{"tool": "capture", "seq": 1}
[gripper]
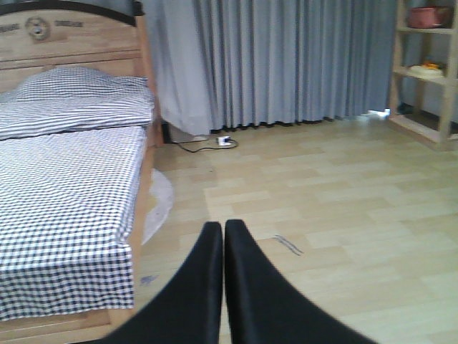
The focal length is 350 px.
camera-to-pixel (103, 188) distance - 1.07 meters.
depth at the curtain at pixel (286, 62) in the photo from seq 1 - 2.84 meters.
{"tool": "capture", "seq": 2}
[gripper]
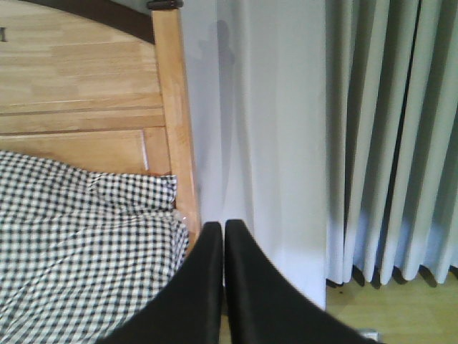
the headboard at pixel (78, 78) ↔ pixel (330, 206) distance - 0.90 meters.
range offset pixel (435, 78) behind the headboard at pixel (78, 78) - 0.15 meters.
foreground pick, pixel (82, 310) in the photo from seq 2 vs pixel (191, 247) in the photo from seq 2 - Pixel (82, 310) in the photo from seq 2.
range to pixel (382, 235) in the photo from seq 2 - 1.32 meters.
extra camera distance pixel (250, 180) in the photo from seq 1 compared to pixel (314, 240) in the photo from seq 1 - 0.56 meters.
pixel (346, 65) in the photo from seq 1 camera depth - 3.15 meters.
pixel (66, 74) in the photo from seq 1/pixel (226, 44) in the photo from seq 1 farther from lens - Pixel (226, 44) in the photo from seq 1.
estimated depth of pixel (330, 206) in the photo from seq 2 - 1.25 meters.
